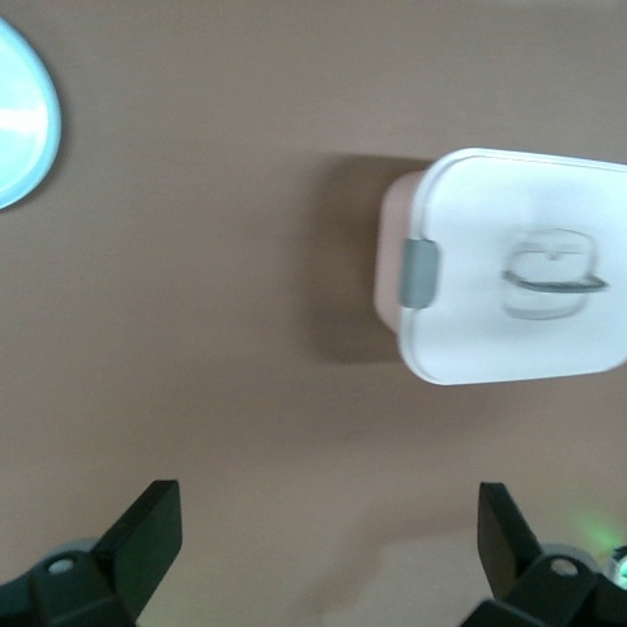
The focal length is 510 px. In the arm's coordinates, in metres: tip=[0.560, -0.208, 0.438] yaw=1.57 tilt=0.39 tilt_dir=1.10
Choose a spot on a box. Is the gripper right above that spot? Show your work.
Box: at (527, 267)
Going straight down, the gripper lands at: (212, 281)
Error right in the picture ≈ 0.302 m
Error up in the picture ≈ 0.014 m
Picture right, in the arm's axes = (cos(yaw), sin(yaw)) = (cos(1.57), sin(1.57)) = (0.001, 1.000)
Picture up, in the arm's axes = (-sin(yaw), cos(yaw)) = (-1.000, 0.001)
Move = error right × picture right + error up × picture up = 0.302 × (0.001, 1.000) + 0.014 × (-1.000, 0.001) = (-0.014, 0.302) m
Goal = tip + move = (0.560, -0.208) + (-0.014, 0.302) = (0.546, 0.094) m
Length of the move = √((-0.014)² + 0.302²) = 0.302 m
Lined up (within 0.02 m)? 0.302 ≥ 0.02, so no
